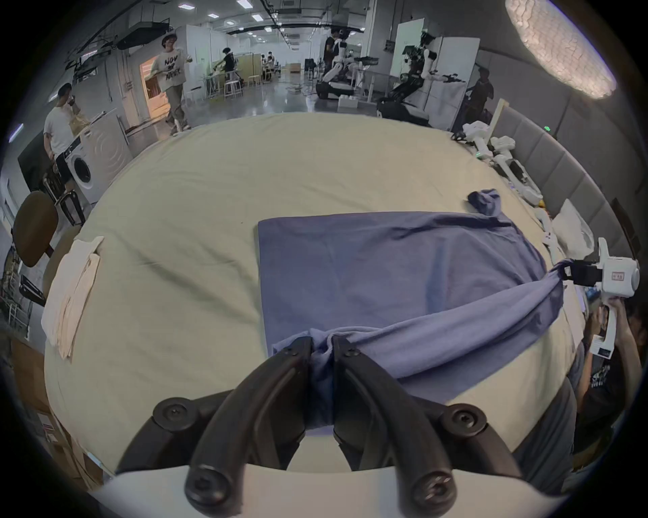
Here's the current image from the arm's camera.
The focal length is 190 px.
closest between the surface at (442, 287) and the surface at (398, 146)	the surface at (442, 287)
the surface at (396, 200) z-depth	33.8 cm
range to the surface at (377, 224)	29.3 cm
the surface at (293, 271) depth value	23.6 cm
the surface at (267, 230) z distance from camera	27.1 cm
